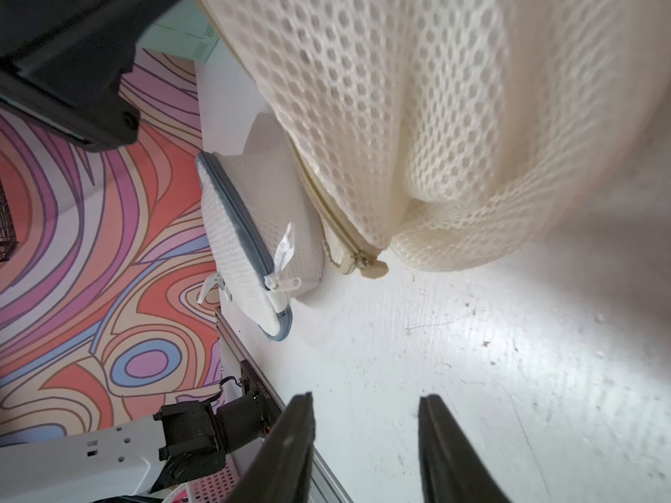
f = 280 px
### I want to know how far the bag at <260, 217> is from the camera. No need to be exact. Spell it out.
One hundred eighty-two millimetres.

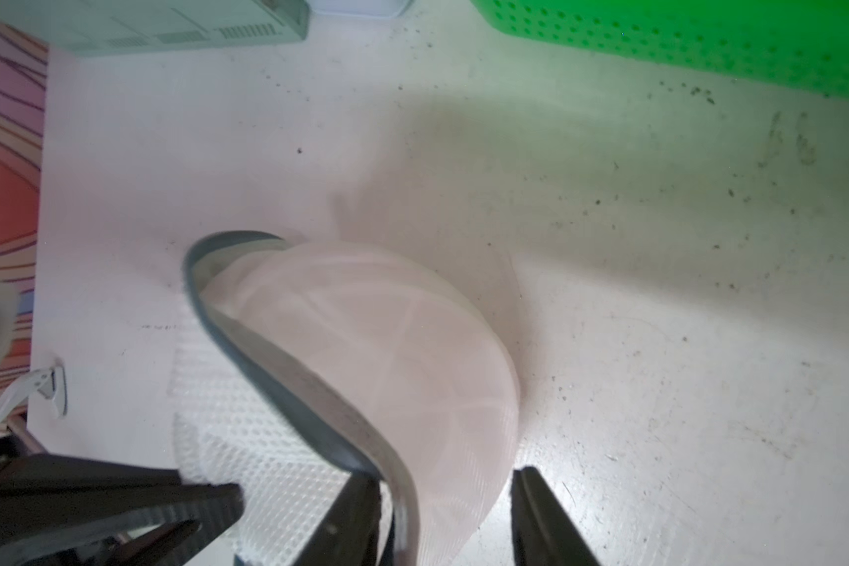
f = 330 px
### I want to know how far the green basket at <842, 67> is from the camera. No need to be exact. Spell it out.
One hundred twenty-one millimetres.

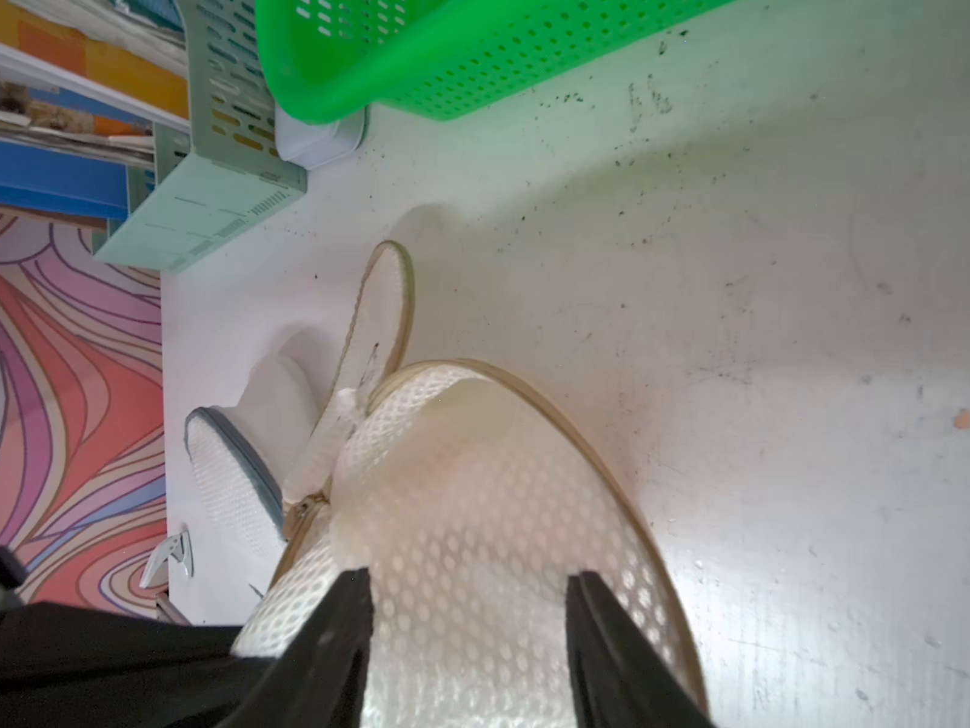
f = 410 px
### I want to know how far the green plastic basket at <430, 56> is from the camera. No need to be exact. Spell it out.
One hundred fifty-five millimetres.

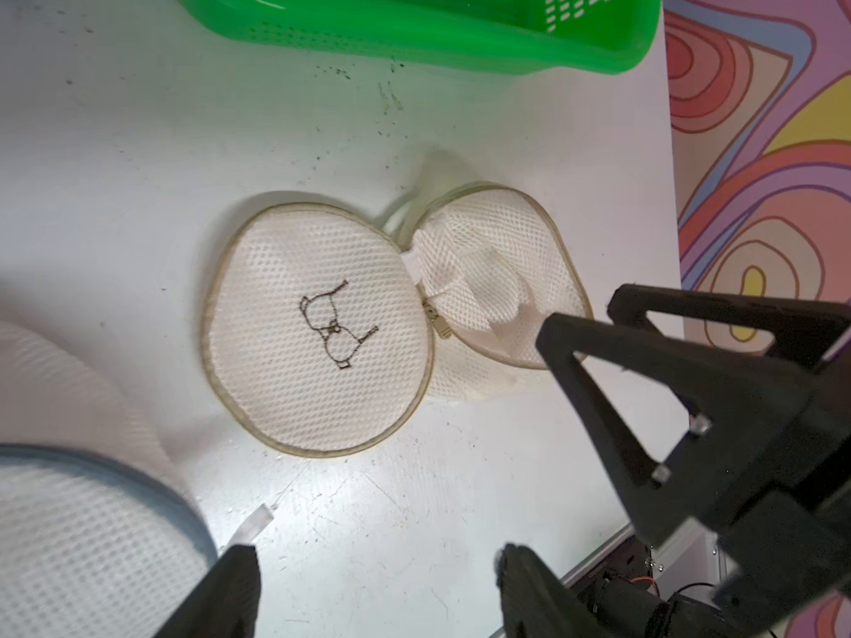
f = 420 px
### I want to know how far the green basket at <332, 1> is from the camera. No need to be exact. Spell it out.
One hundred eighty-eight millimetres.

